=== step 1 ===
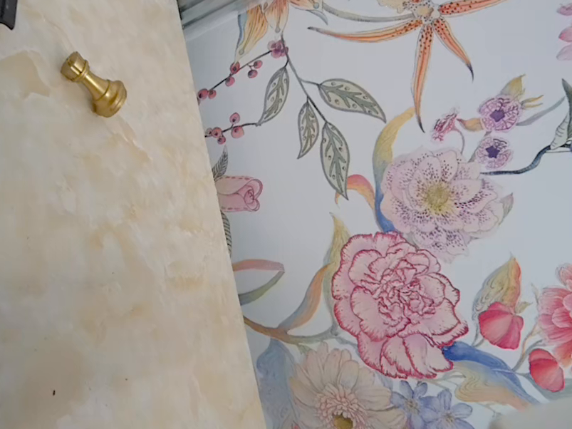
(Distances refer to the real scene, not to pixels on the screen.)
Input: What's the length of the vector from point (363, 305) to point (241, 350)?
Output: That's roughly 16.1 cm.
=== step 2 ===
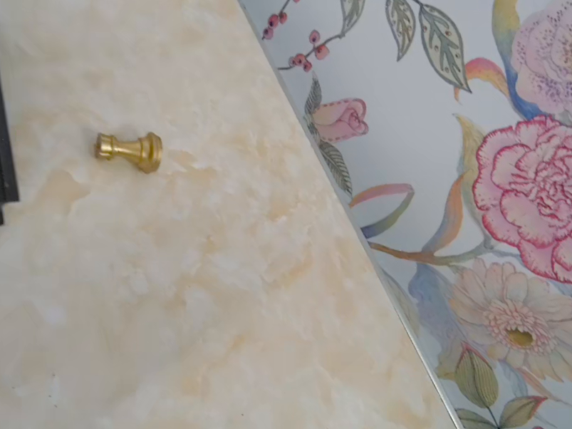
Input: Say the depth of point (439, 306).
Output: 59.5 cm, roughly.
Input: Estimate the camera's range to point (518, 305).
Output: The depth is 54.9 cm.
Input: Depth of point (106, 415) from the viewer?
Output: About 27.8 cm.
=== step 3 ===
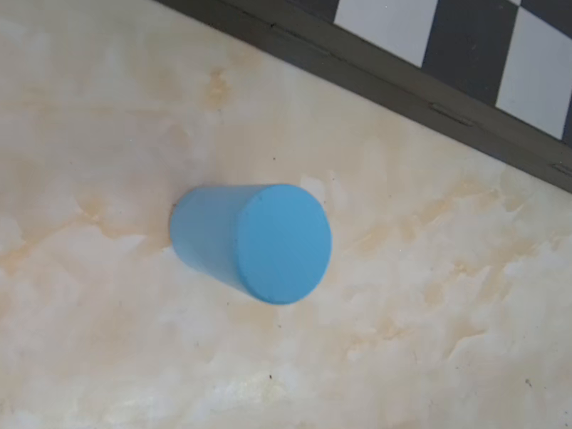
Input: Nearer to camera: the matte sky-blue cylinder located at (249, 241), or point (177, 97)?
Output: The closer one is the matte sky-blue cylinder located at (249, 241).
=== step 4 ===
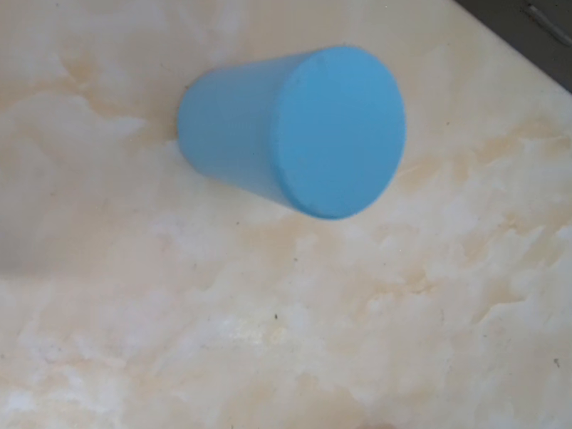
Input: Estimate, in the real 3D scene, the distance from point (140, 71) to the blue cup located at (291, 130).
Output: Somewhere around 6.1 cm.
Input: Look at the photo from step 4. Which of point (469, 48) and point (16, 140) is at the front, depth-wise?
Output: Point (16, 140) is nearer.
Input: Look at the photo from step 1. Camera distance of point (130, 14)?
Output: Roughly 45.9 cm from the viewpoint.
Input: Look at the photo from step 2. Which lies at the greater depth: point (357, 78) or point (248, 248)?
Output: That's point (357, 78).
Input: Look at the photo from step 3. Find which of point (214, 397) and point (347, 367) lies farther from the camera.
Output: Looks like point (347, 367).
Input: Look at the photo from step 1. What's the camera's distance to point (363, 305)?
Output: 58.4 cm or so.
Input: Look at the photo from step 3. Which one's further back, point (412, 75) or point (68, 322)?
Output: It's point (412, 75).
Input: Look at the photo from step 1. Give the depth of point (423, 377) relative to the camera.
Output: 56.1 cm, roughly.
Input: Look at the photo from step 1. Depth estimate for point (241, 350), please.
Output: Depth: 50.4 cm.
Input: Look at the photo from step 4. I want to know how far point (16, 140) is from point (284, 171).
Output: Roughly 7.3 cm.
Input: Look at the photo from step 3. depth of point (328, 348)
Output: About 20.3 cm.
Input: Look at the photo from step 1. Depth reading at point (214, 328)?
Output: 45.4 cm or so.
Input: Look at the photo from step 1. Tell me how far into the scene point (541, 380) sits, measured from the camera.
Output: About 53.4 cm.
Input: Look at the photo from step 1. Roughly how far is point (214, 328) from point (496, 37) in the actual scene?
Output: 42.7 cm
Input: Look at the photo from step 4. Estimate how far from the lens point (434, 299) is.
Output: Maybe 19.3 cm.
